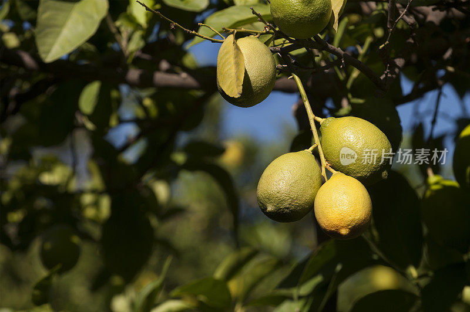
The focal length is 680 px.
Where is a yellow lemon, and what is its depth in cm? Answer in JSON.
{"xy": [343, 207], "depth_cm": 59.8}
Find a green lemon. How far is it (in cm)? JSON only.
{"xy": [356, 148], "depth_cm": 62.6}
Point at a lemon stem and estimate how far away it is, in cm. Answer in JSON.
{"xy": [308, 115], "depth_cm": 64.2}
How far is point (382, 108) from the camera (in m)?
0.77
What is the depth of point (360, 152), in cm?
62.6
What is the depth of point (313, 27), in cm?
61.1
